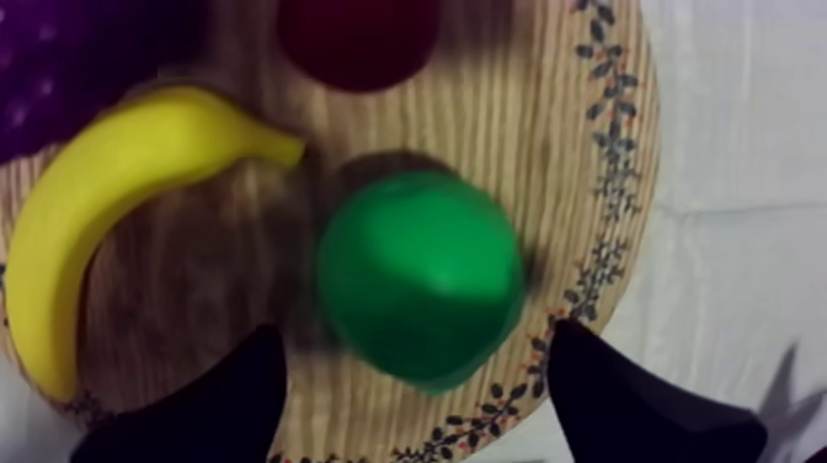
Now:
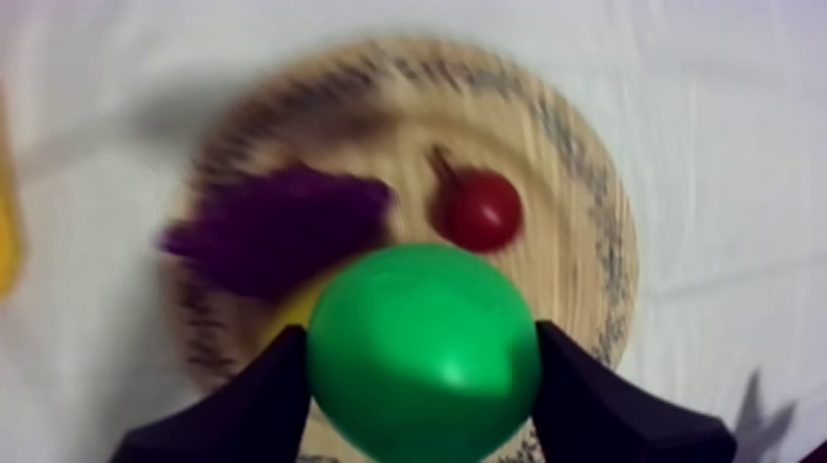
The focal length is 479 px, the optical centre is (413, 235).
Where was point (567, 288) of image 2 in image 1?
[532, 182]
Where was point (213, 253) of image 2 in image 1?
out of view
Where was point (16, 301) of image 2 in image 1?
out of view
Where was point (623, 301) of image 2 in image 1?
[627, 216]
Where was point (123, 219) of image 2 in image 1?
out of view
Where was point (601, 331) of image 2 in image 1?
[585, 264]
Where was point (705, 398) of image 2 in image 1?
[726, 376]
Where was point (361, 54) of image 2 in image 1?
out of view
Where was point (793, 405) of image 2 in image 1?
[822, 392]
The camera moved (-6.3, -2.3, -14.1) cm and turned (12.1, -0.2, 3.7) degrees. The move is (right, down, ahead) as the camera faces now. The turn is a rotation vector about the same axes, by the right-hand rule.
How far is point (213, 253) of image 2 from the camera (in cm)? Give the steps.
Match in image 1: out of view, so can't triangulate
Estimated depth ≈ 24.3 cm
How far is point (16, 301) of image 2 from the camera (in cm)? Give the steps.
Match in image 1: out of view, so can't triangulate
Estimated depth ≈ 27.0 cm
